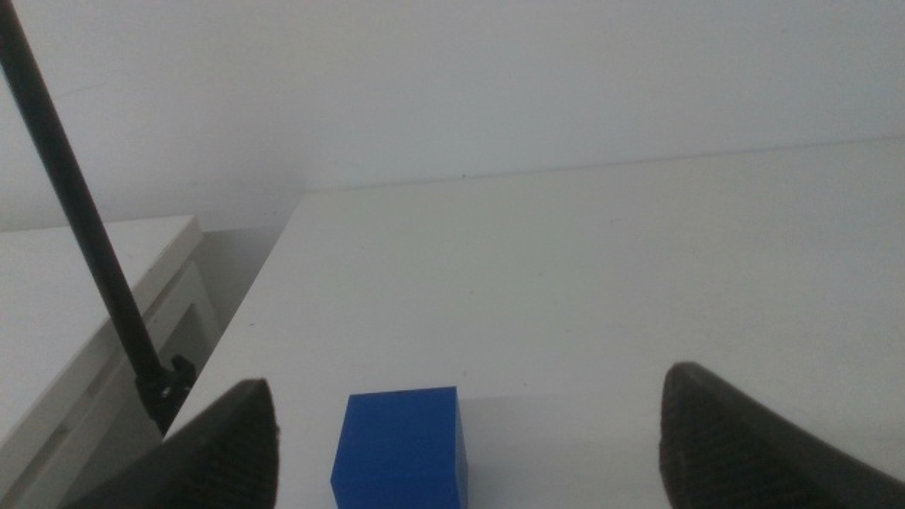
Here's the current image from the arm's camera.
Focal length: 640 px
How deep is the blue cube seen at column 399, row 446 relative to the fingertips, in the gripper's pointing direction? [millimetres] 124 mm
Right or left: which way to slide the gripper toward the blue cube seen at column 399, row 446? left
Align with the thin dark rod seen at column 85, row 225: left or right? left
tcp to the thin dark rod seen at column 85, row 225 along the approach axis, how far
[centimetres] 31.6 cm
